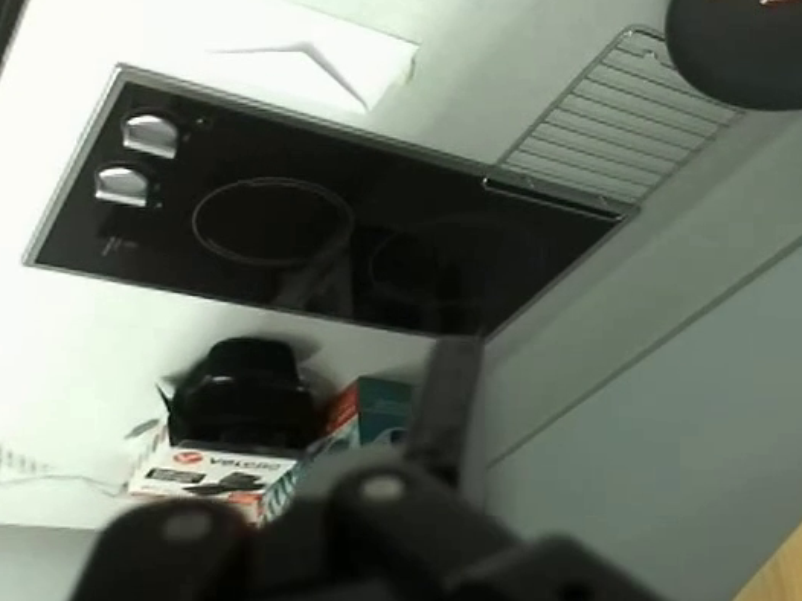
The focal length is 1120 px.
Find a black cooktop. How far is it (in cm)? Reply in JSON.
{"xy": [229, 202], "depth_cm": 100.9}
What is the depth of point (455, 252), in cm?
113.5
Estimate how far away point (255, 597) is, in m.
0.11
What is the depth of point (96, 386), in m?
1.27
